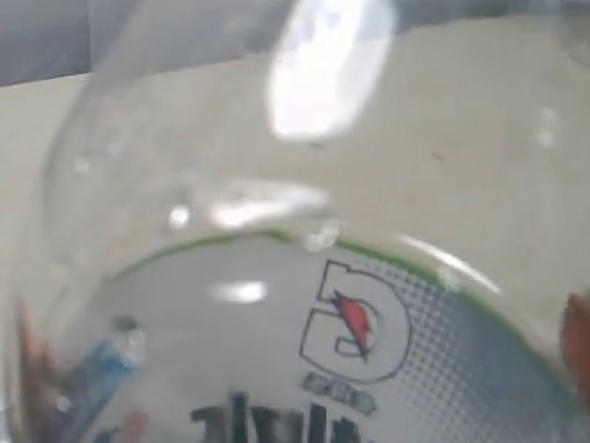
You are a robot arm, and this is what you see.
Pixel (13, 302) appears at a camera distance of 0.30 m.
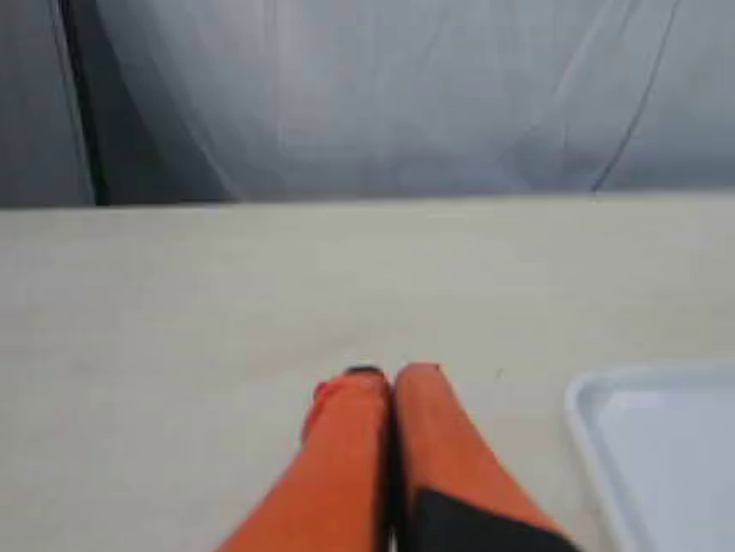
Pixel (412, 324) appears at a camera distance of 0.55 m.
